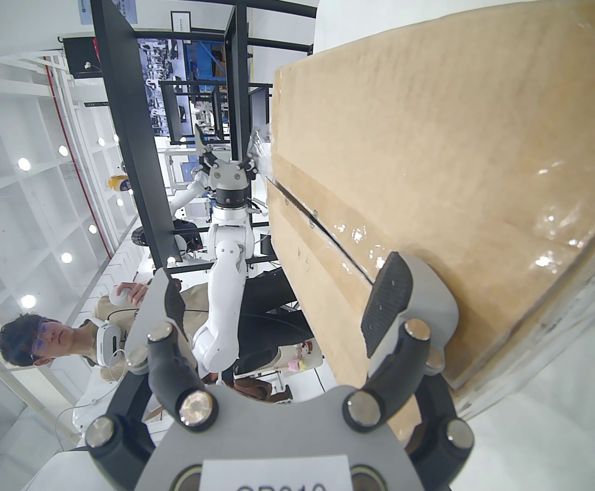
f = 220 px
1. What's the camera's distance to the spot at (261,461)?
4.8 centimeters
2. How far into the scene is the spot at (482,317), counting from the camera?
7.4 centimeters
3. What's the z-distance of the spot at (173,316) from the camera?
9.0 centimeters
